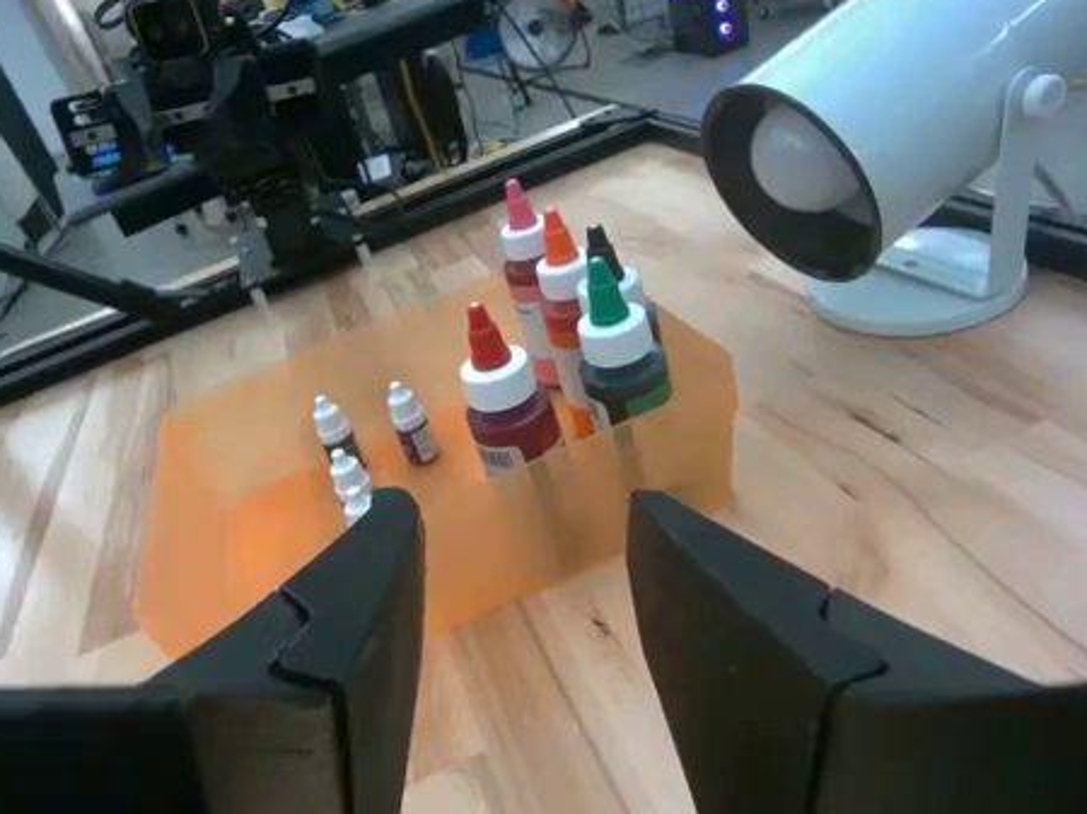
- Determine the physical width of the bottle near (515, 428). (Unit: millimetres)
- 27 millimetres
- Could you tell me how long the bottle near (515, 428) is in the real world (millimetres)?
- 63 millimetres
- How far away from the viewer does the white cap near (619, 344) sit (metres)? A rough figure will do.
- 0.29 metres
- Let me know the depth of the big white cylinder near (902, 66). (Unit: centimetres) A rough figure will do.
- 33 centimetres
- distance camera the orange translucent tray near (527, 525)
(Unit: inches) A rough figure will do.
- 12 inches
